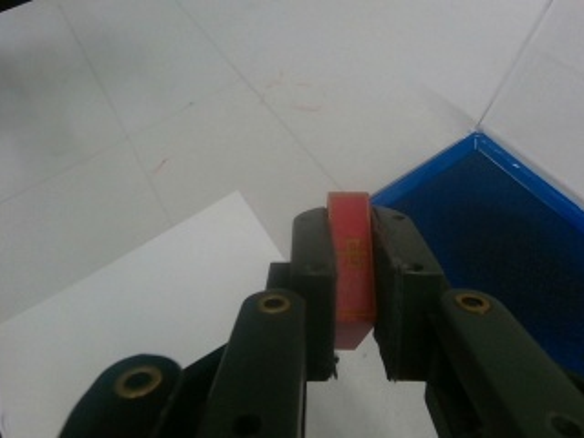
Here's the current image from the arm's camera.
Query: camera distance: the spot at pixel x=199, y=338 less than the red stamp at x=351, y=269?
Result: No
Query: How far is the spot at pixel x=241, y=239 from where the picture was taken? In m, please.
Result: 0.218 m
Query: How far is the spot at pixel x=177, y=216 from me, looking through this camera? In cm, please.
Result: 23.6 cm
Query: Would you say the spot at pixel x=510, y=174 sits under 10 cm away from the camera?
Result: No
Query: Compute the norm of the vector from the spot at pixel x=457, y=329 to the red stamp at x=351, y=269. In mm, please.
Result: 33 mm
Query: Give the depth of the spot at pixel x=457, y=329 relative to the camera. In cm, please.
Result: 6.3 cm
